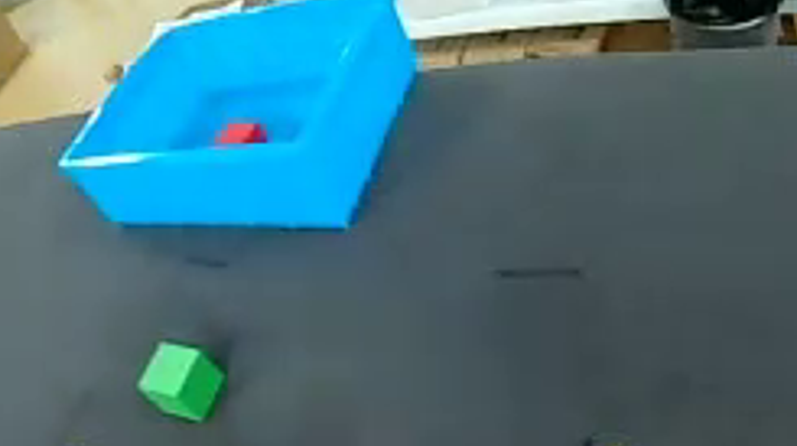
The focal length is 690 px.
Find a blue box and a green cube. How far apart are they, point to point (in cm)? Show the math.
Blue box: at (310, 174), depth ~ 38.4 cm
Green cube: at (180, 379), depth ~ 34.7 cm
Gap across the image ~ 12.8 cm
Depth gap = 38.4 - 34.7 = 3.7 cm
Straight-line distance = sqrt(gap across the image**2 + depth gap**2) = sqrt(12.8**2 + 3.7**2) = 13.3 cm
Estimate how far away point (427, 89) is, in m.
0.482
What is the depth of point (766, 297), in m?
0.279
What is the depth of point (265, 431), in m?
0.340
